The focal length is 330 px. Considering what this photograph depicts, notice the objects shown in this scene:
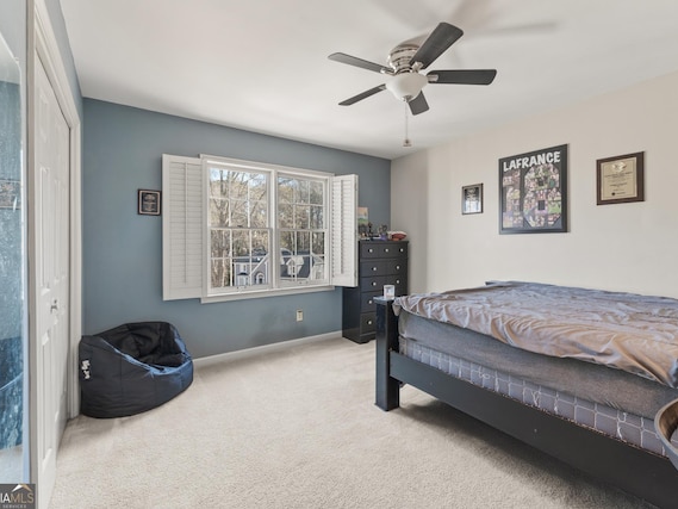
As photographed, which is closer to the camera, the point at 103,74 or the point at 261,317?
the point at 103,74

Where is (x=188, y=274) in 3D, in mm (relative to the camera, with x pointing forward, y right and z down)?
(3272, -1463, 196)

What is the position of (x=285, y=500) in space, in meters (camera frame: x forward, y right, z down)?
(1.61, -0.26, 1.18)

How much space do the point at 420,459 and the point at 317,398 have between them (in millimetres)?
990

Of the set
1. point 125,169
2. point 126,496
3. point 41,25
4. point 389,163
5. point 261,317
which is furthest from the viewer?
point 389,163

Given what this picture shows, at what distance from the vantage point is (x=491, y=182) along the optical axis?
3.69 m

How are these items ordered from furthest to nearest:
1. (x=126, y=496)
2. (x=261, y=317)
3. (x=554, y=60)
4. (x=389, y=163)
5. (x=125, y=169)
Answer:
1. (x=389, y=163)
2. (x=261, y=317)
3. (x=125, y=169)
4. (x=554, y=60)
5. (x=126, y=496)

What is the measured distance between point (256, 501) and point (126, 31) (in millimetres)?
2706

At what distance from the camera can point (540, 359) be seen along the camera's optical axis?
5.29 feet

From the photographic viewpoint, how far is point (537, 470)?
71.0 inches

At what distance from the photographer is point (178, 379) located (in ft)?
8.82

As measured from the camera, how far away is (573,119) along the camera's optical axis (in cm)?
303

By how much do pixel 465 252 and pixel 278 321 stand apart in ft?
7.75

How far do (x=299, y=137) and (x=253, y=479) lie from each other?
338cm

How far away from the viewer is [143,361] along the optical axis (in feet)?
9.58

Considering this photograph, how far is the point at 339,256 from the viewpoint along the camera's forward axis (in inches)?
167

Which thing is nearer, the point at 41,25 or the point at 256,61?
the point at 41,25

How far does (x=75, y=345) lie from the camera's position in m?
2.48

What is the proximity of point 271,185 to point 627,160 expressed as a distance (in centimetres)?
334

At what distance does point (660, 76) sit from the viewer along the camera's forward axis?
2.52 meters

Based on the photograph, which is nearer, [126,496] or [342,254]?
[126,496]

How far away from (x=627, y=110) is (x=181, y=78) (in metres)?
3.54

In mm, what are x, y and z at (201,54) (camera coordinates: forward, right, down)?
(2243, -916, -1338)
